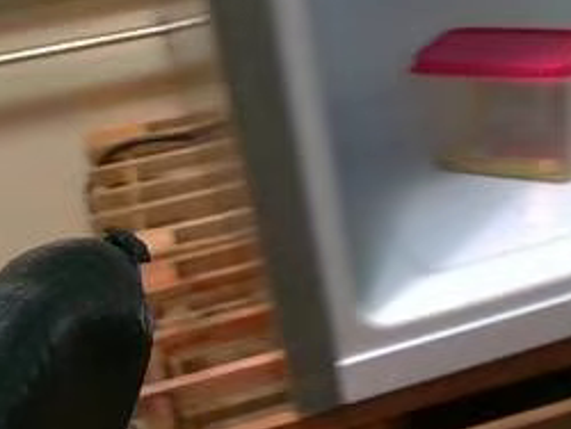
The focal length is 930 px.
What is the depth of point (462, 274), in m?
0.444
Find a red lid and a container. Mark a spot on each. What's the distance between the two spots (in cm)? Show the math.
Red lid: pixel (464, 53), depth ≈ 51.1 cm
Container: pixel (510, 90), depth ≈ 48.9 cm
Gap across the image ≈ 3.1 cm
Depth gap = 51.1 − 48.9 = 2.2 cm
Straight-line distance = √(gap across the image² + depth gap²) = √(3.1² + 2.2²) = 3.8 cm
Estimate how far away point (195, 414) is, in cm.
46.8
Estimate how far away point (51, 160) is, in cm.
79.7
